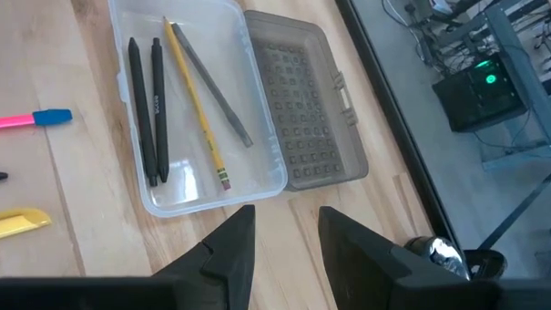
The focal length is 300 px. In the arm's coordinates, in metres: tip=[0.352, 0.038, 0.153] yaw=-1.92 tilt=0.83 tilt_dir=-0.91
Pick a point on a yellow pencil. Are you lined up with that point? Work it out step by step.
Yellow pencil: pixel (173, 41)
Where the gripper would land if it went straight down: (170, 241)
Error right in the picture ≈ -0.017 m
Error up in the picture ≈ 0.196 m
Picture right, in the arm's axes = (cos(yaw), sin(yaw)) = (cos(-1.92), sin(-1.92)) = (-0.342, -0.940)
Picture up, in the arm's axes = (-sin(yaw), cos(yaw)) = (0.940, -0.342)
Move = error right × picture right + error up × picture up = -0.017 × (-0.342, -0.940) + 0.196 × (0.940, -0.342) = (0.190, -0.051) m
Target = tip + move = (0.352, 0.038) + (0.190, -0.051) = (0.542, -0.013) m
Distance to move = √(0.190² + (-0.051)²) = 0.197 m
Lined up (within 0.02 m)? 0.197 ≥ 0.02, so no
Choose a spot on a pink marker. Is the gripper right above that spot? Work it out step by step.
Pink marker: pixel (52, 117)
Where the gripper would land if it went straight down: (170, 241)
Error right in the picture ≈ -0.101 m
Error up in the picture ≈ 0.089 m
Picture right, in the arm's axes = (cos(yaw), sin(yaw)) = (cos(-1.92), sin(-1.92)) = (-0.342, -0.940)
Picture up, in the arm's axes = (-sin(yaw), cos(yaw)) = (0.940, -0.342)
Move = error right × picture right + error up × picture up = -0.101 × (-0.342, -0.940) + 0.089 × (0.940, -0.342) = (0.118, 0.065) m
Target = tip + move = (0.352, 0.038) + (0.118, 0.065) = (0.470, 0.103) m
Distance to move = √(0.118² + 0.065²) = 0.135 m
Lined up (within 0.02 m)? 0.135 ≥ 0.02, so no
